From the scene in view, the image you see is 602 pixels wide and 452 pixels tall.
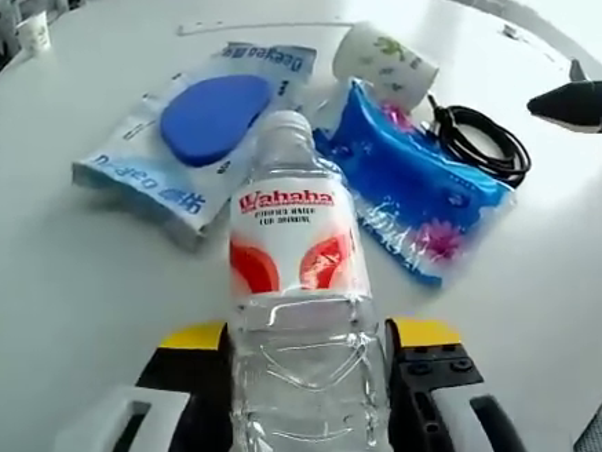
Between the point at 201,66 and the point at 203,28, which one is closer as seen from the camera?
the point at 201,66

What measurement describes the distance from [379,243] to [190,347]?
11.9cm

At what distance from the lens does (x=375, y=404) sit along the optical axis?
7.9 centimetres

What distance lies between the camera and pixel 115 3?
47.9 centimetres

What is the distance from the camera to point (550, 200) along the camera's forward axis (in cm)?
20.9

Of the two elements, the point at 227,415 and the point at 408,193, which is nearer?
the point at 227,415

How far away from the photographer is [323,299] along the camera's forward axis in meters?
0.09

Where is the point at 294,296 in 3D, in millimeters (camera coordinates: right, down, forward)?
(-2, 23, 93)

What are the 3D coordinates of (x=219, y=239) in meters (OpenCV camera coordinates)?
(-0.045, 0.008, 0.159)

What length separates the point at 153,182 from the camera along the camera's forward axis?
154mm

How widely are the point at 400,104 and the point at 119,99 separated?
26.6 centimetres

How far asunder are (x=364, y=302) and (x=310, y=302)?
0.062ft

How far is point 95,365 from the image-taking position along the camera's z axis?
0.358 ft

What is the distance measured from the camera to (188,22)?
35.1cm

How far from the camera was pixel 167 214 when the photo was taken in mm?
142

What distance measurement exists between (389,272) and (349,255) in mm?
65

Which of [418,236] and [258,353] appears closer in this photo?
[258,353]

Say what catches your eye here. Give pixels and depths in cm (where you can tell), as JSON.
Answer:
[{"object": "white counter", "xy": [10, 273]}, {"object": "pale wipes pack", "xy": [154, 170], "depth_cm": 16.7}, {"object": "coiled black cable", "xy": [481, 142]}, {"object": "clear water bottle", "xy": [296, 273]}, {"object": "blue packet", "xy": [416, 183], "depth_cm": 16.8}, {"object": "paper roll", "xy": [385, 64], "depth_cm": 20.9}]
